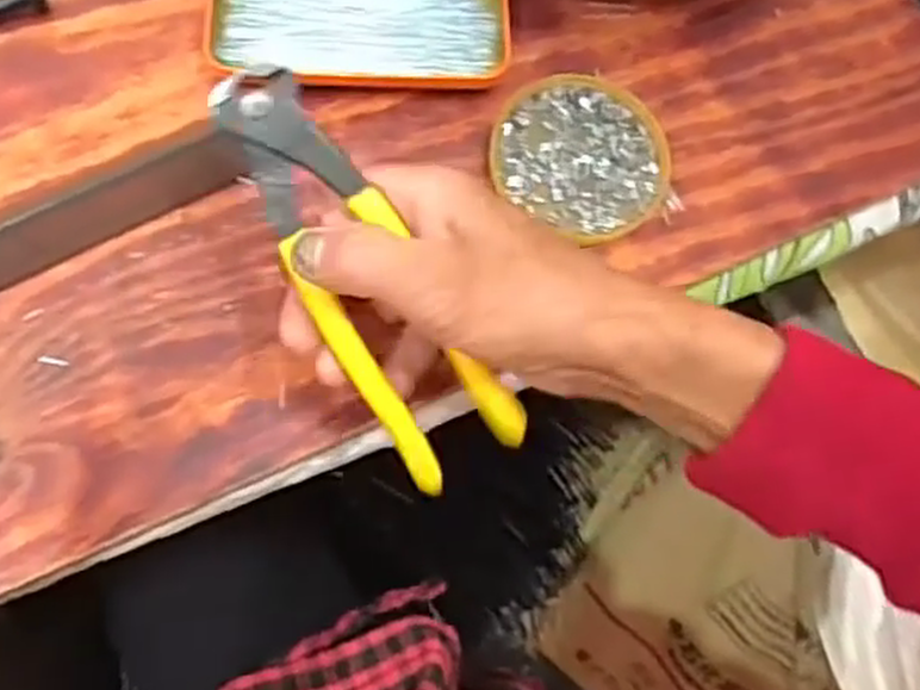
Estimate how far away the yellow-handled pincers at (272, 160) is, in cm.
34.5
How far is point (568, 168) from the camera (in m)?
0.441
